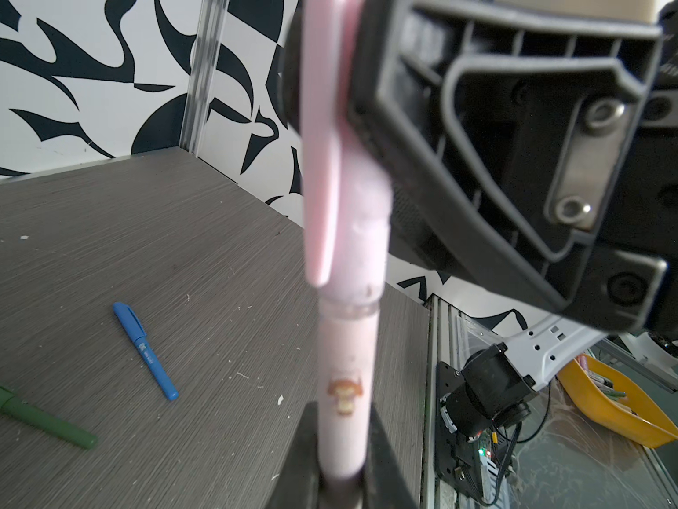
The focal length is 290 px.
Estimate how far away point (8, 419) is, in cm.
25.7
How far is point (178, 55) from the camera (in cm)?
63.3
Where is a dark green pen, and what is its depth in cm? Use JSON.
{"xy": [16, 407], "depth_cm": 25.8}
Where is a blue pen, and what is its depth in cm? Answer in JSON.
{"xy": [145, 350], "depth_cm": 34.1}
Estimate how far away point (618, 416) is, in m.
0.613
